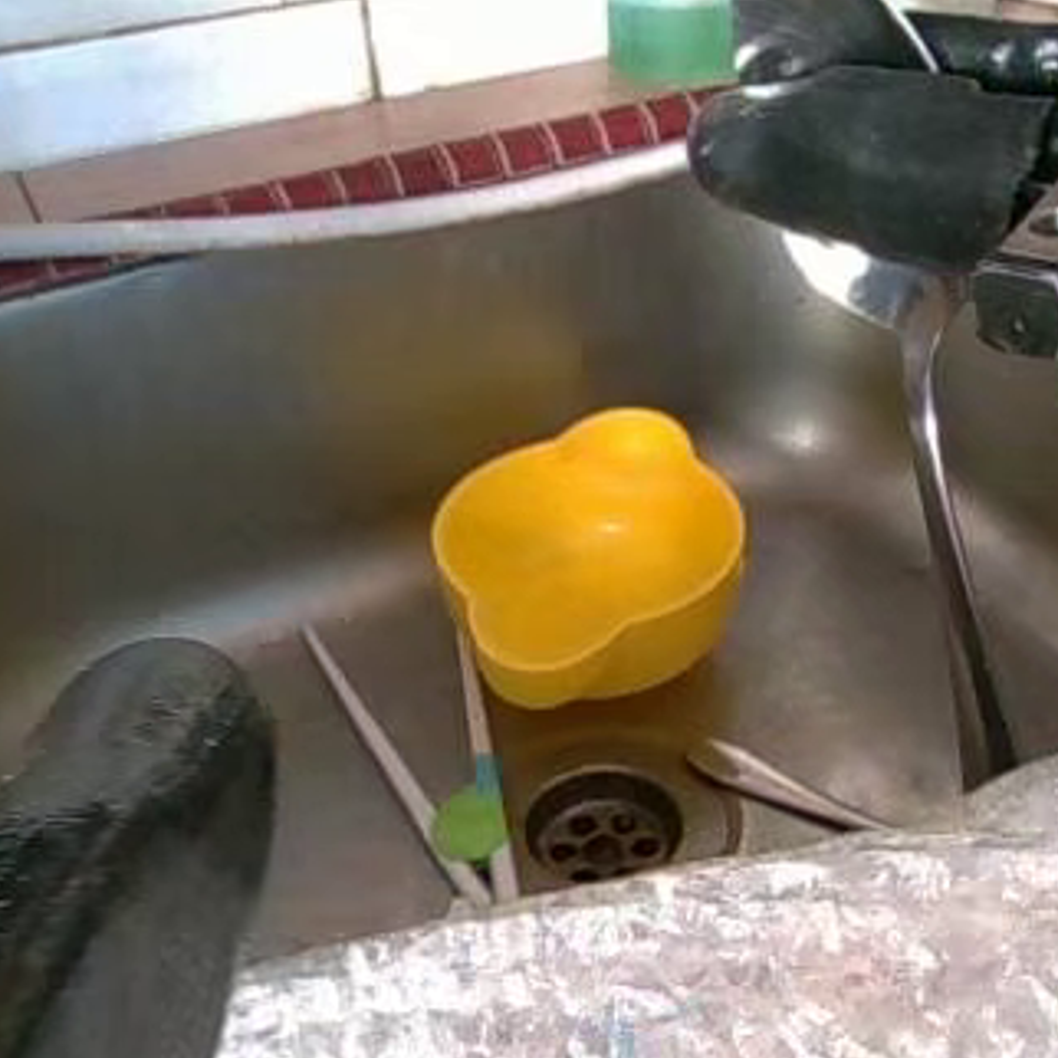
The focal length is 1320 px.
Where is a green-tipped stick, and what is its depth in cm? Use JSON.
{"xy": [484, 773], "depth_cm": 44.0}
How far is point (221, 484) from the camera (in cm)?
45.9
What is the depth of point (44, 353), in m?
0.408
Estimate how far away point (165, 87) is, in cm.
47.0
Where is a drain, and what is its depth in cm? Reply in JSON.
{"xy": [599, 823], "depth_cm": 43.3}
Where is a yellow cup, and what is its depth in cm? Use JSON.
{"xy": [589, 550], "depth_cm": 47.1}
